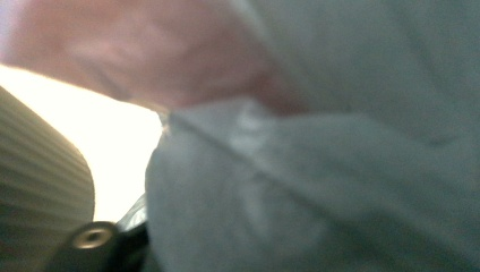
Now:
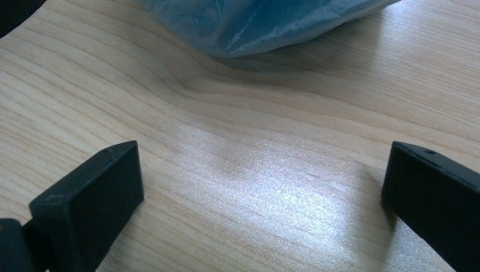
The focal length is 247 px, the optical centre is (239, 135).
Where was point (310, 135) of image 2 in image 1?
out of view
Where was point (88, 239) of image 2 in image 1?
on the gripper
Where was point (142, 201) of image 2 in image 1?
out of view
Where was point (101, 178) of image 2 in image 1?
on the gripper
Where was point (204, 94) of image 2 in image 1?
out of view
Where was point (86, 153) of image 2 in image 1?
out of view
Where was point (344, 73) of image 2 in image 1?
out of view
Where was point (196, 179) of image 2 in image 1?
out of view
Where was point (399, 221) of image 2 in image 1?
out of view
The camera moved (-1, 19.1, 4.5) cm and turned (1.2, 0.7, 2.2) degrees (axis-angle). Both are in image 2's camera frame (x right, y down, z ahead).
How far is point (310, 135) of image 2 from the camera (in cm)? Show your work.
Match in image 1: out of view, so can't triangulate
Depth ≈ 11.2 cm
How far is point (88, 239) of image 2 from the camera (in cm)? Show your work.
Match in image 1: it moves with the camera, so can't triangulate
Depth ≈ 6.0 cm
